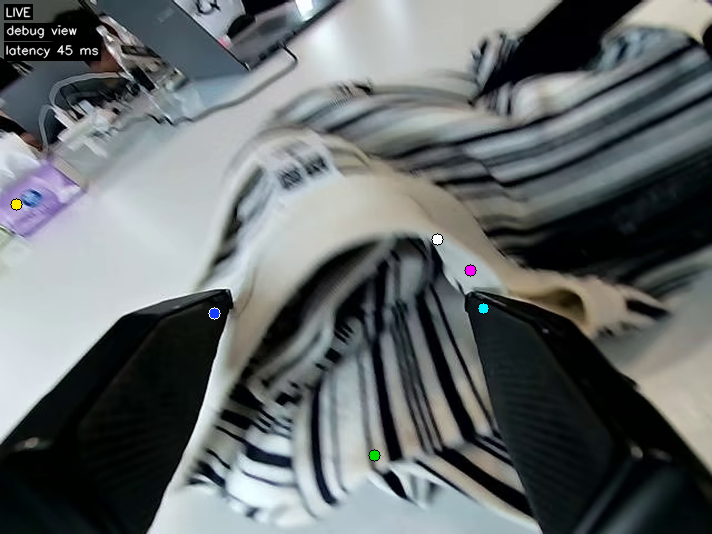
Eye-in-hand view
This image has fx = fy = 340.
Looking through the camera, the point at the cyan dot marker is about 3.4 inches away.
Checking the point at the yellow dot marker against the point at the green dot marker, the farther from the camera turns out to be the point at the yellow dot marker.
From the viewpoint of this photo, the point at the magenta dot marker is 3.8 inches away.
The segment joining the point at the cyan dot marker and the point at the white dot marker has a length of 0.9 inches.
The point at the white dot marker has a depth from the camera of 3.7 inches.
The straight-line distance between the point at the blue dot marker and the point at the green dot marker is 2.8 inches.
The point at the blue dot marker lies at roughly 3.5 inches from the camera.
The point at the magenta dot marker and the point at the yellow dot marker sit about 28.3 inches from each other.
